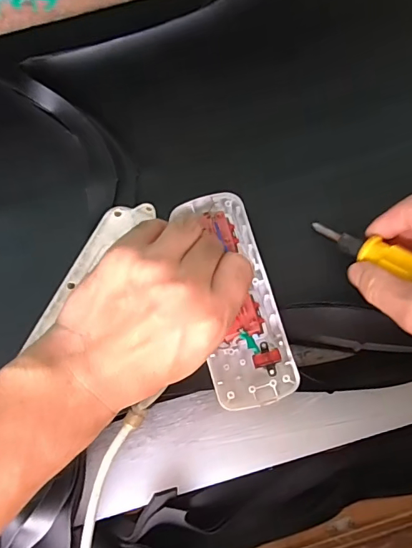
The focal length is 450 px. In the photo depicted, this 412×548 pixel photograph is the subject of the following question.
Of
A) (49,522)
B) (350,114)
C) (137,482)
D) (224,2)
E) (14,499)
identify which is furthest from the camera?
(224,2)

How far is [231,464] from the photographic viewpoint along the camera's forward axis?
0.317m

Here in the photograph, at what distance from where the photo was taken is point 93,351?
0.227 m

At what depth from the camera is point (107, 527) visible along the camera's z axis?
32.2 cm

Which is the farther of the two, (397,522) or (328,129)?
(328,129)

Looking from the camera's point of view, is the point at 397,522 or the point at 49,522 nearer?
the point at 49,522

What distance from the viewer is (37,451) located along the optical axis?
0.665ft

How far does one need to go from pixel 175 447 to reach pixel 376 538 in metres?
0.162

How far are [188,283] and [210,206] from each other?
0.440ft

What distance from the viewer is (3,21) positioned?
0.330 m

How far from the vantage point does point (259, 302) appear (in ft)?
1.075

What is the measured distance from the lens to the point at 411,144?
1.131 ft

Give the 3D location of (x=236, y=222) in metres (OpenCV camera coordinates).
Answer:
(0.024, -0.039, 0.349)

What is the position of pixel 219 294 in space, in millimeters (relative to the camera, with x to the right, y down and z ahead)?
(8, 11, 238)

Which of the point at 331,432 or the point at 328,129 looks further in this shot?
the point at 328,129

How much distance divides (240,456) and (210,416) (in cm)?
3.7

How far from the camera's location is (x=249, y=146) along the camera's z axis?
1.276 feet

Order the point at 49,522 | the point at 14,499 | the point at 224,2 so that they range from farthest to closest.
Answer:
the point at 224,2 > the point at 49,522 > the point at 14,499

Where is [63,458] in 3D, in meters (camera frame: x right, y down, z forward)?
(-0.069, 0.090, 0.215)

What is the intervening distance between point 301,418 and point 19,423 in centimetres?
20.4

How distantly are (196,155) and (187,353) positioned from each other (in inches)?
8.17

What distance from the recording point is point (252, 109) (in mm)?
400

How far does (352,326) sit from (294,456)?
10.7cm
